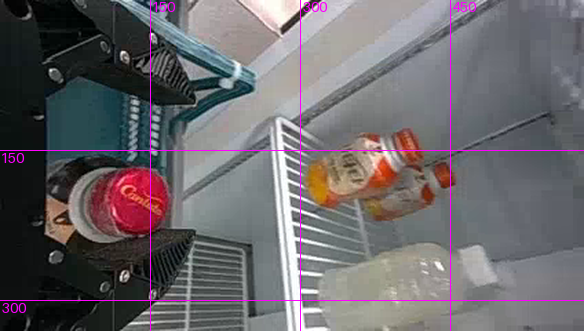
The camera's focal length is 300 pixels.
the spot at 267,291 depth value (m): 0.794
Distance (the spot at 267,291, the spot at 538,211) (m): 0.621
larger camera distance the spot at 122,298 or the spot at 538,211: spot at 538,211
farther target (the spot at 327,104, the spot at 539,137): spot at 539,137
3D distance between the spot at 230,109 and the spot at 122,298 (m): 0.296
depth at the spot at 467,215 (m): 0.515
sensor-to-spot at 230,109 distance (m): 0.384
